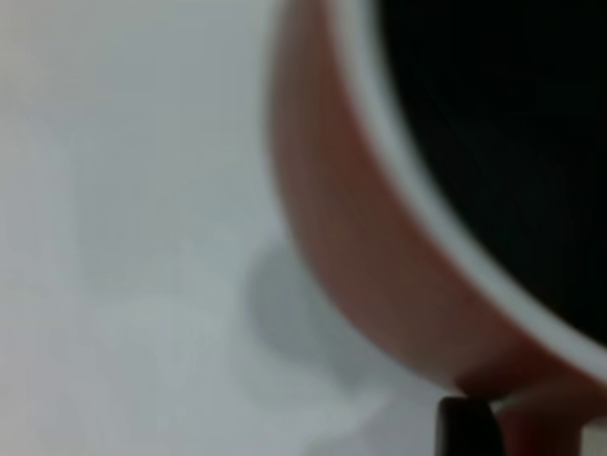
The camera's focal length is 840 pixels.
How far is the spot at <64, 305> from me, looking through this camera?
A. 279 millimetres
B. 128 millimetres

B. 128 millimetres

depth from camera for the spot at <302, 288>
A. 46 millimetres
B. 130 millimetres
C. 77 millimetres
D. 27 millimetres

B. 130 millimetres

How far off is the spot at <125, 222> from whoever took this picture?
A. 926 millimetres
B. 248 millimetres
C. 480 millimetres
D. 129 millimetres

D. 129 millimetres

From this vantage point, how far off is the spot at <409, 409>?
A. 34 millimetres
B. 66 millimetres
C. 131 millimetres

C. 131 millimetres

